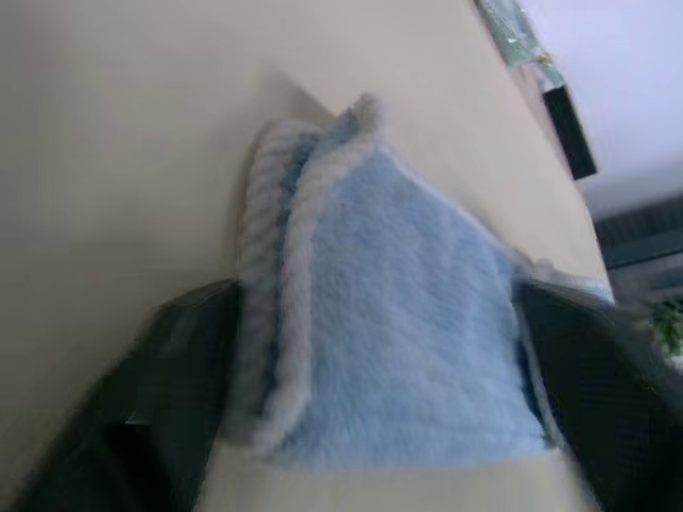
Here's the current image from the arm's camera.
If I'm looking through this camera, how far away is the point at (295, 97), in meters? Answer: approximately 0.135 meters
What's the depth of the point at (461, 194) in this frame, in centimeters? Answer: approximately 24.4 centimeters
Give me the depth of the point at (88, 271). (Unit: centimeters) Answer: approximately 7.7 centimeters
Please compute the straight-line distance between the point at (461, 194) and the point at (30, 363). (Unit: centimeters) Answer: approximately 22.0 centimeters
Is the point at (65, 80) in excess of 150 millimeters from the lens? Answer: no
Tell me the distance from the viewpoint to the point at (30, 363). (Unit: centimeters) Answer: approximately 6.7 centimeters
